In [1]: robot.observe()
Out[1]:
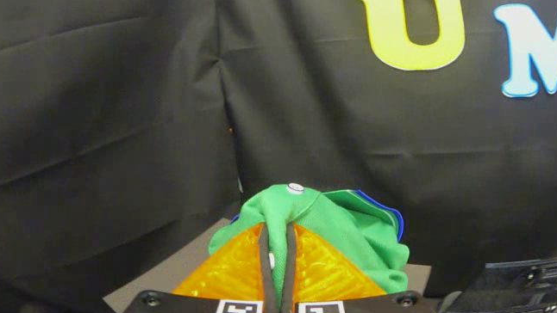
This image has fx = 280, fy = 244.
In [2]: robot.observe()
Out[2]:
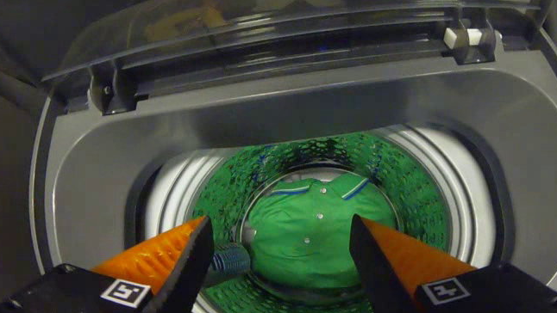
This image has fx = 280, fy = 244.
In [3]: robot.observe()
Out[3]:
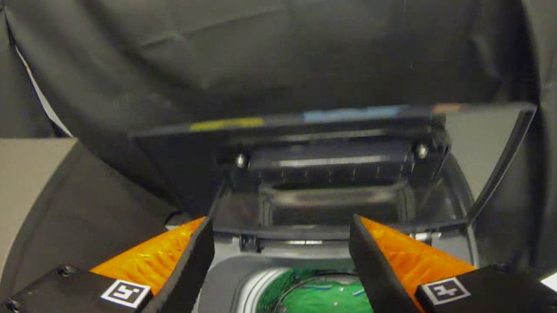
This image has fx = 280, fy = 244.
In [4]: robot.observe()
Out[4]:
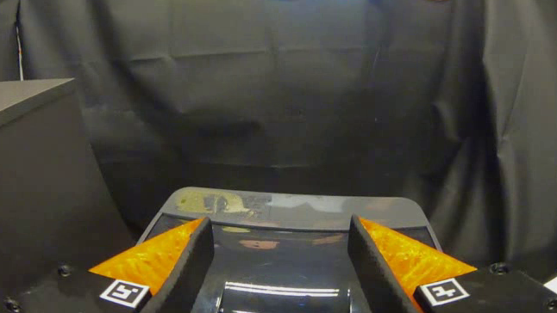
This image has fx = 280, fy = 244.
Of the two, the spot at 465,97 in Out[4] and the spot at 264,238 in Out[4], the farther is the spot at 465,97 in Out[4].
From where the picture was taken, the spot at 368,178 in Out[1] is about 879 millimetres away.
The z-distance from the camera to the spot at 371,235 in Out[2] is 130 millimetres.
